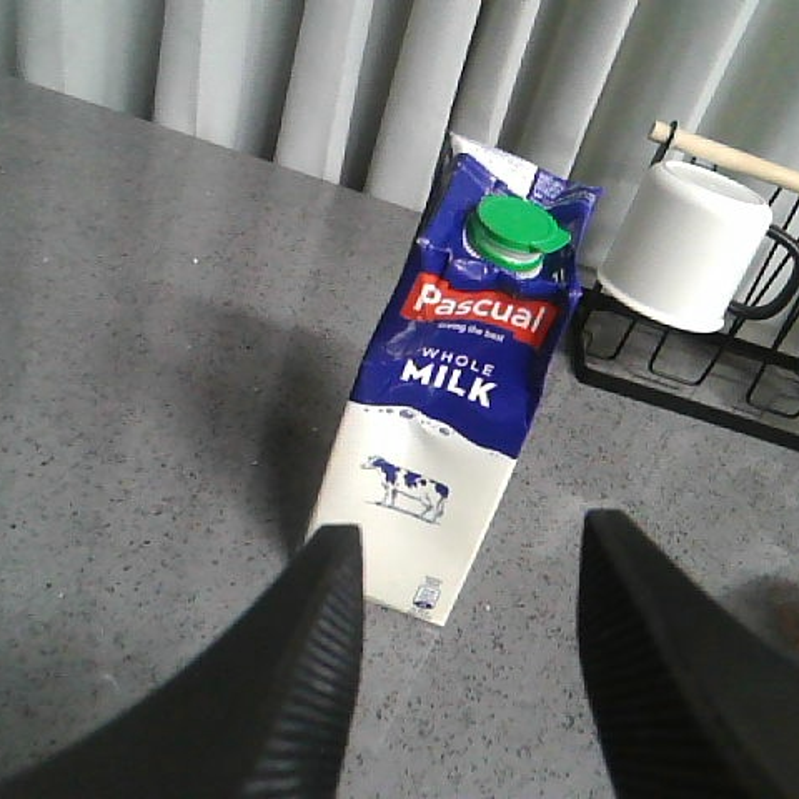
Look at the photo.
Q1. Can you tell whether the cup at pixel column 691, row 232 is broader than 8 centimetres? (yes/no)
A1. yes

